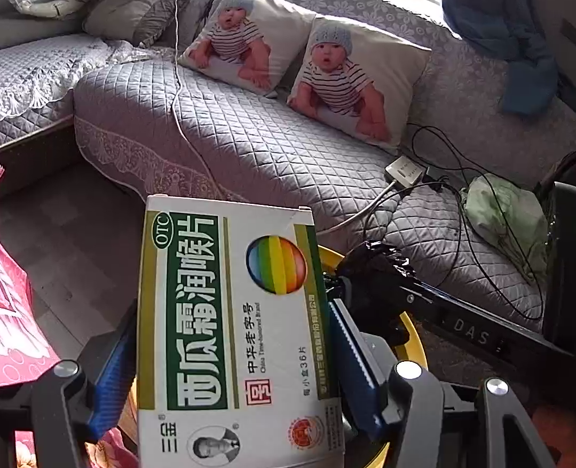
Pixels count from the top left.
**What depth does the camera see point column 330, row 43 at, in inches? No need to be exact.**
36 inches

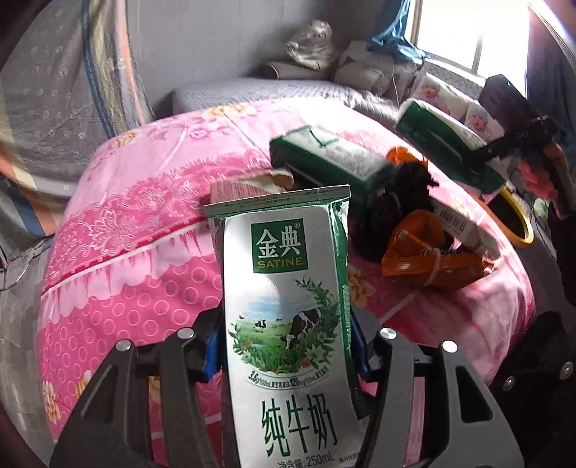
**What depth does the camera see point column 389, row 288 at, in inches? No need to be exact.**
7 inches

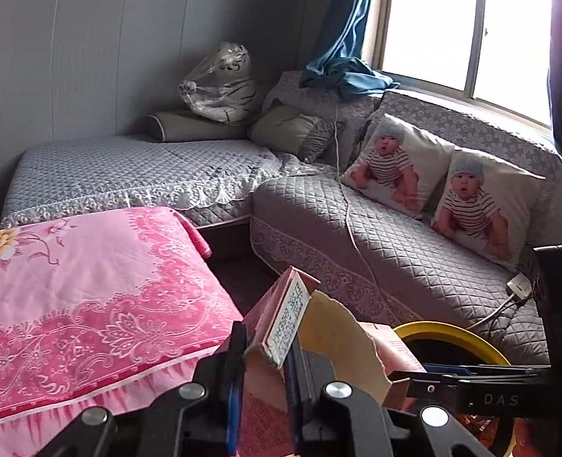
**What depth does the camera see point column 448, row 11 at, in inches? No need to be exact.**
57 inches

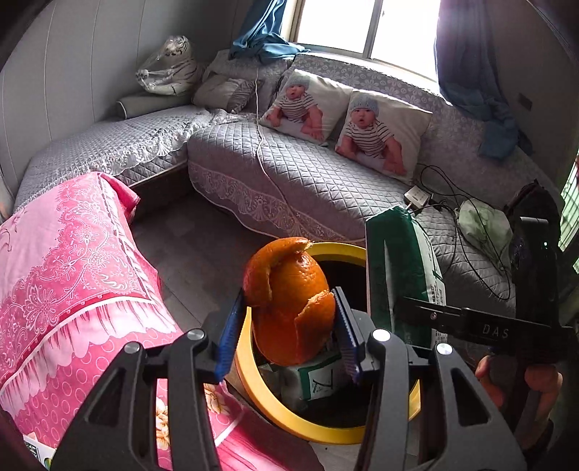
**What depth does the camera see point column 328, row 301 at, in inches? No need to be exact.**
4 inches

